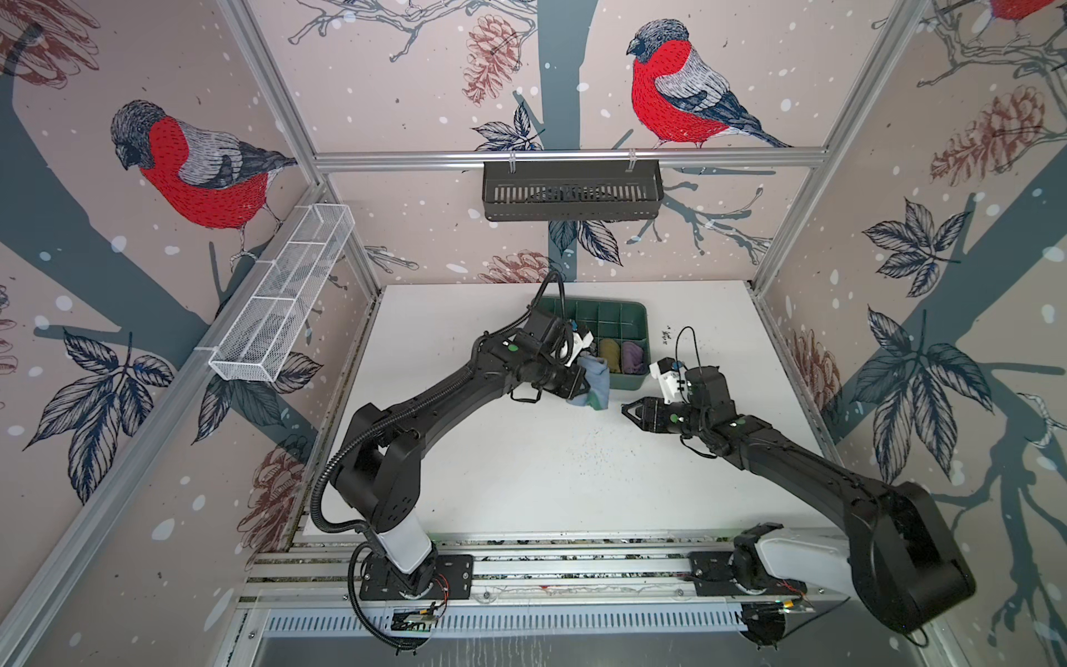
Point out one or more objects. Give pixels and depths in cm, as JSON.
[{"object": "black hanging wire basket", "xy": [534, 190], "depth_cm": 107.5}, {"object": "aluminium frame back bar", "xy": [817, 161], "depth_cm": 93.6}]
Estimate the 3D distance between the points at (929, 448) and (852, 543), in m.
0.422
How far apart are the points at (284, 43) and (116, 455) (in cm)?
75.3
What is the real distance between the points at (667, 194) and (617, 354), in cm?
43.5
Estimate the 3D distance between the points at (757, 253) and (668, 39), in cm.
65.8
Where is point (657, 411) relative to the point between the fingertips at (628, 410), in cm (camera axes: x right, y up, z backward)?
3.2, 2.2, 10.2
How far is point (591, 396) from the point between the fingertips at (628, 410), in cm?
11.0
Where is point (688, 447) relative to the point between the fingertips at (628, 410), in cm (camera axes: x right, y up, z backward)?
8.8, -4.4, 10.9
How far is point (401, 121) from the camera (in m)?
0.896
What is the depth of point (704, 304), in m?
1.193
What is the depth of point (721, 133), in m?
0.927
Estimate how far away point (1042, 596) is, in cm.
55.1
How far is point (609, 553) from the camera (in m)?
0.777
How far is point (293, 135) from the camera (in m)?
0.876
